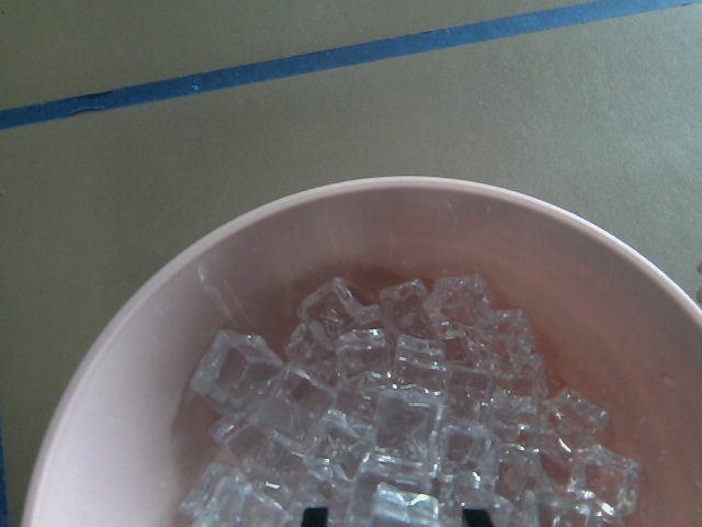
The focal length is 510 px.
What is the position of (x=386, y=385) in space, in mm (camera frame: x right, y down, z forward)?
(13, 47, 192)

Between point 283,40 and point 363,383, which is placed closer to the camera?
point 363,383

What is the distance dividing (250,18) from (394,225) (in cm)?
16.2

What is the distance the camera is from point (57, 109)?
25.3 cm

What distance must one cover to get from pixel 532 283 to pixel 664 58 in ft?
0.535

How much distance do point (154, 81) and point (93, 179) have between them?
0.057 m

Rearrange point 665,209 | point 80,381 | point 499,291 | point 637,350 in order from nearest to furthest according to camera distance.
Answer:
point 80,381, point 637,350, point 499,291, point 665,209

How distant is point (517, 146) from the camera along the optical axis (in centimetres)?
24.7

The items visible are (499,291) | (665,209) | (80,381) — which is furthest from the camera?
(665,209)

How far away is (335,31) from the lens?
0.257 metres

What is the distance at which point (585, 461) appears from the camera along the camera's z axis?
7.29 inches

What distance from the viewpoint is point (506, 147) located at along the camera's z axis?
24.7 cm

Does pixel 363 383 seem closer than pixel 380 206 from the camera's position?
No

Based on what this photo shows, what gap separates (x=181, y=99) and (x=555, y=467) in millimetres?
234

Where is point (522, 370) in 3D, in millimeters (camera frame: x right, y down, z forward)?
(66, 42, 196)

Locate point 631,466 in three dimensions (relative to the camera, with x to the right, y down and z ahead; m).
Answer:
(0.099, 0.073, 0.180)

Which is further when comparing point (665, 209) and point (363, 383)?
point (665, 209)

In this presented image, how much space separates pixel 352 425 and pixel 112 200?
159 millimetres

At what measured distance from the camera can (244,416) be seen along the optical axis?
0.192 meters

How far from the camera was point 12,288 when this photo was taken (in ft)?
0.794

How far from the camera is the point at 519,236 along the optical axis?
0.155m

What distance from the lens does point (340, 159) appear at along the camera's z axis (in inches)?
9.76

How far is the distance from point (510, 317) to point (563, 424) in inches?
1.73
